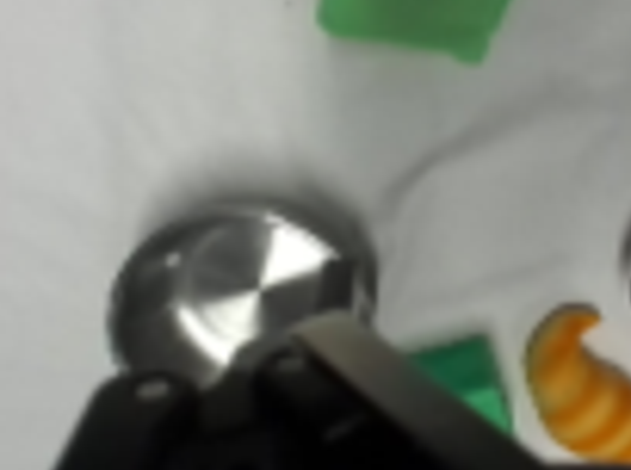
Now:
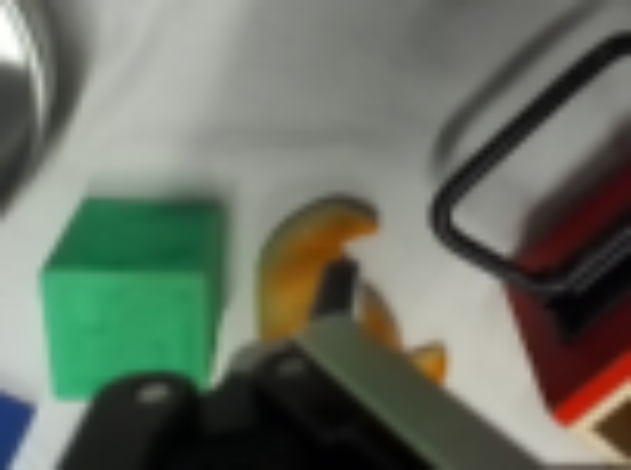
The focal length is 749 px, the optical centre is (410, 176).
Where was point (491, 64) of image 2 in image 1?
out of view
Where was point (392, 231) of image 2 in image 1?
[612, 319]
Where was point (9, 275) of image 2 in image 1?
hidden
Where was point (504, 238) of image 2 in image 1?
out of view
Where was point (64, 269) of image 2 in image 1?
hidden
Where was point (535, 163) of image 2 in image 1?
out of view
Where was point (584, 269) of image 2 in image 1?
out of view
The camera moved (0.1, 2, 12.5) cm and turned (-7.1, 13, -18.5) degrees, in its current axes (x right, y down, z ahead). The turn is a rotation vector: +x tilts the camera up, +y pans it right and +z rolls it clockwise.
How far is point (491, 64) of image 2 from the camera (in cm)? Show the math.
In image 1: out of view, so can't triangulate
Estimated depth ~ 29.6 cm
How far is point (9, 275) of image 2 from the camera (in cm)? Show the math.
In image 1: hidden, so can't triangulate
Estimated depth ~ 31.1 cm
